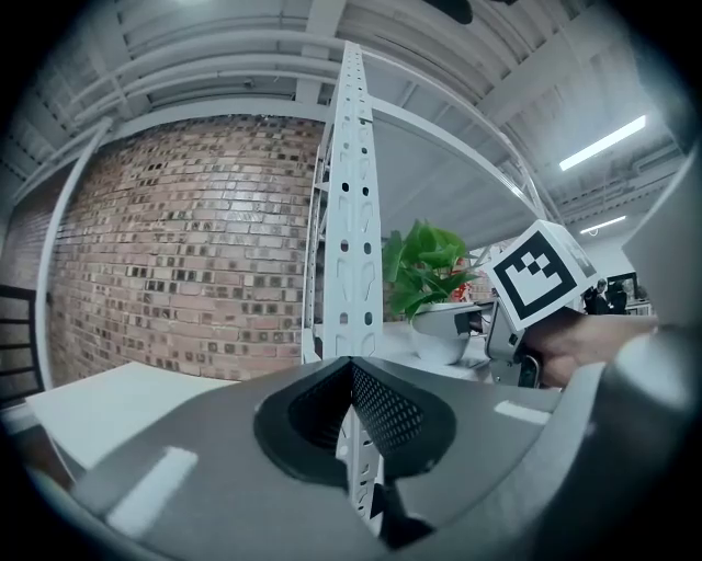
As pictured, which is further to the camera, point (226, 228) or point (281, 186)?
point (281, 186)

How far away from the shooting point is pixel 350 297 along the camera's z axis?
0.435ft

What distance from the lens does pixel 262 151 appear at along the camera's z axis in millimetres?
755

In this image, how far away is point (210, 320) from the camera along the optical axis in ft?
1.890

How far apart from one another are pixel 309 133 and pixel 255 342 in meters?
1.271

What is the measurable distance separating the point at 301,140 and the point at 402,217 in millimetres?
849

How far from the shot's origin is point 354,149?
15.7 centimetres

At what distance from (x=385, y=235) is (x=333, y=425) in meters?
0.768

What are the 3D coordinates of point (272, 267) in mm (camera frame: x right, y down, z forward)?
(-351, -46, 697)

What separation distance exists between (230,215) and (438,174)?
860mm

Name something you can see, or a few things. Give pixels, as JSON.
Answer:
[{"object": "plant", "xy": [423, 268]}]

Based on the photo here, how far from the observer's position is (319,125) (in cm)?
90.3

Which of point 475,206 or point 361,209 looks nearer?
point 361,209

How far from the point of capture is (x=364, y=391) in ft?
0.288

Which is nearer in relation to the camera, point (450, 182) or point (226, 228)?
point (450, 182)

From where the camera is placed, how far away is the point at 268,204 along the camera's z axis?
72.9 cm

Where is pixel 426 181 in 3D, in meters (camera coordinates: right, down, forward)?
(0.202, -0.262, 0.388)

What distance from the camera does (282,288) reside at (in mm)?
697
